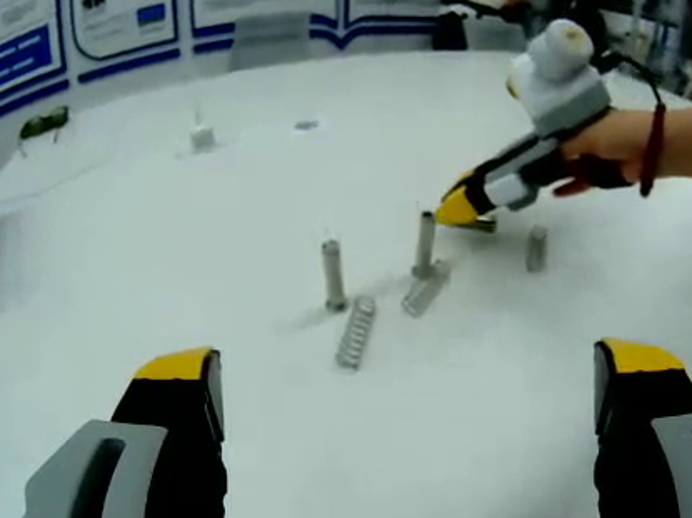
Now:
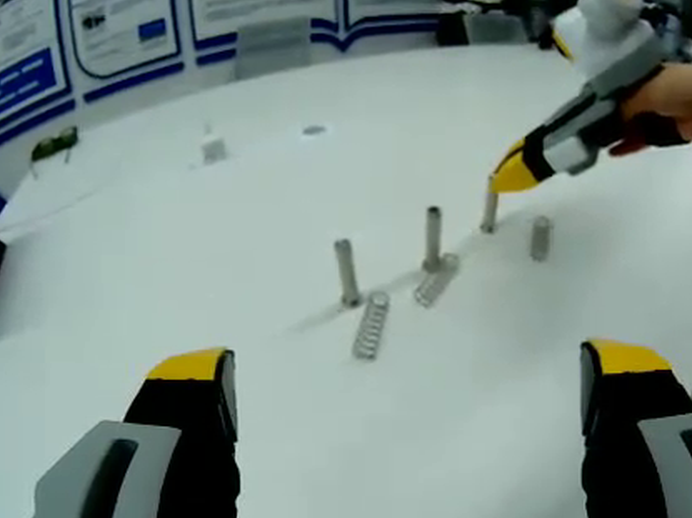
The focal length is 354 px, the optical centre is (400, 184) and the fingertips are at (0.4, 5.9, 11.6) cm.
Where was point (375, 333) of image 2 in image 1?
[360, 341]
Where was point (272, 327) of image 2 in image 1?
[257, 326]
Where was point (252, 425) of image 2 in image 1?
[235, 428]
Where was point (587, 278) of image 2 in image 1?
[580, 294]
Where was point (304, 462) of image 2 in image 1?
[286, 469]
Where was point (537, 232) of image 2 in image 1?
[533, 242]
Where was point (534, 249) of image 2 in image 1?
[529, 259]
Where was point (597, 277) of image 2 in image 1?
[590, 292]
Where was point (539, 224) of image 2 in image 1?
[535, 234]
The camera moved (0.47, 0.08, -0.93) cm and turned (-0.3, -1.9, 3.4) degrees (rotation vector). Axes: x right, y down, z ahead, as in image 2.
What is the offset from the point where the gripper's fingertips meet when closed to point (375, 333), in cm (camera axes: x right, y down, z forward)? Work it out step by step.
Match in image 1: (360, 341)
Lens distortion: small
Corrected for the turn = (360, 341) rotated by (0.3, 1.9, -3.4) degrees = (381, 340)
Disparity in y = 340 - 333 = 7 px, too small to triangulate
Estimated depth ~ 23.7 cm
Right of the camera ~ -1.8 cm
Down from the camera ~ 10.7 cm
Offset = (right, down, depth) - fingertips = (-1.8, 10.7, 23.7) - (0.4, 5.9, 11.6) = (-2.2, 4.8, 12.1) cm
Between the fingers? no
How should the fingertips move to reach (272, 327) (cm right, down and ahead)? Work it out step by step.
Match in image 1: (257, 326)
Lens distortion: too large to triangulate
Estimated depth ~ 24.0 cm
Right of the camera ~ -9.7 cm
Down from the camera ~ 10.8 cm
Offset = (right, down, depth) - fingertips = (-9.7, 10.8, 24.0) - (0.4, 5.9, 11.6) = (-10.1, 4.9, 12.4) cm
Between the fingers? no
